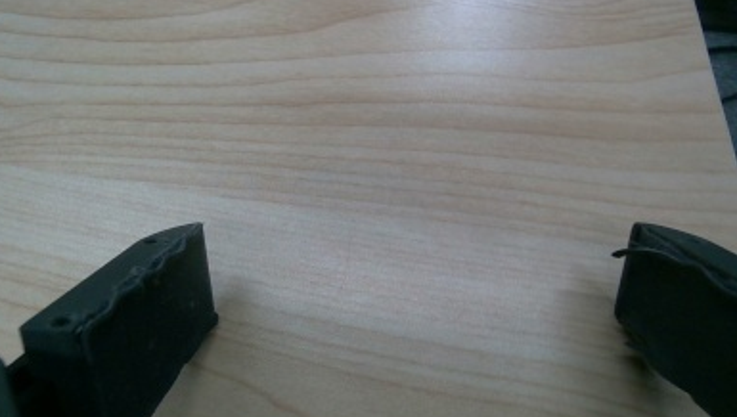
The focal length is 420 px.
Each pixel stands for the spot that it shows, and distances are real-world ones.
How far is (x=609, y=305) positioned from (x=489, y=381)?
1.68 inches

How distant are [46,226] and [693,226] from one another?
0.204 m

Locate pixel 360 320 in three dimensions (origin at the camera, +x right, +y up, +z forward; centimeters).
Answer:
(-0.2, -3.2, 11.8)

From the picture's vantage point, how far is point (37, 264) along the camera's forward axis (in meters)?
0.126

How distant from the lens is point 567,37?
0.167 meters

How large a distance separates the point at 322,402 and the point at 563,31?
16.5 centimetres

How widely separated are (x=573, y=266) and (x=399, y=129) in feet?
0.237

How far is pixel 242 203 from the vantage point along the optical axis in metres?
0.135

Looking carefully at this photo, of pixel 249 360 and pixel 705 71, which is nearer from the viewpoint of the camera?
pixel 249 360

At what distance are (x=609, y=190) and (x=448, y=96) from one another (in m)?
0.064

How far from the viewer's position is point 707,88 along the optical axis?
0.505 ft

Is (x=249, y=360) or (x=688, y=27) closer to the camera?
(x=249, y=360)

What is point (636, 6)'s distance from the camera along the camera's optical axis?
0.175 meters

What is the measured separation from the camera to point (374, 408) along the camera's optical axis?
108 mm

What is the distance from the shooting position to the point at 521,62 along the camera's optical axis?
161 mm

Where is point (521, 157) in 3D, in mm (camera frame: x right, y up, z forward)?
(53, 17, 141)

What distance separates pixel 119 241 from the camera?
5.10 inches

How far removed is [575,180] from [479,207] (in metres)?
0.035

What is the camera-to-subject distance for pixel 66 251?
12.8 cm

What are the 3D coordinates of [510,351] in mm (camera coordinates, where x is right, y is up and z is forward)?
(39, -39, 113)
